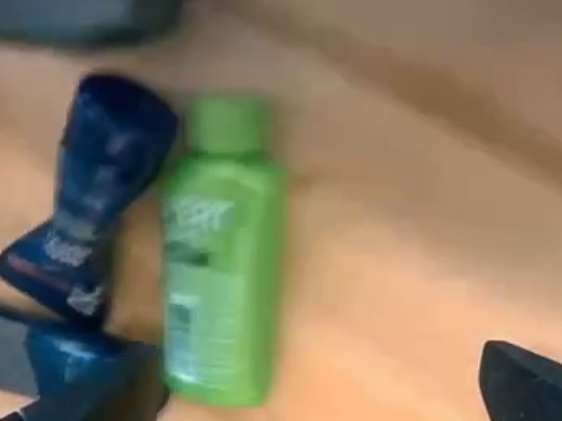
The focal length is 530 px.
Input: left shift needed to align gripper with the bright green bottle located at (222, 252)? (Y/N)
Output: Y
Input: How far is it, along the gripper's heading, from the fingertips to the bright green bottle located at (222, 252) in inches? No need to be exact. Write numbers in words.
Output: two inches
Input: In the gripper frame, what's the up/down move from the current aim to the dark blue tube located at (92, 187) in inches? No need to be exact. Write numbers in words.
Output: up by one inch
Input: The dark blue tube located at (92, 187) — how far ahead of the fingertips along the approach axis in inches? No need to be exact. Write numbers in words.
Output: three inches
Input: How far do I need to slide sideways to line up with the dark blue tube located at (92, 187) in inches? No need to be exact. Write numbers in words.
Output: left by three inches
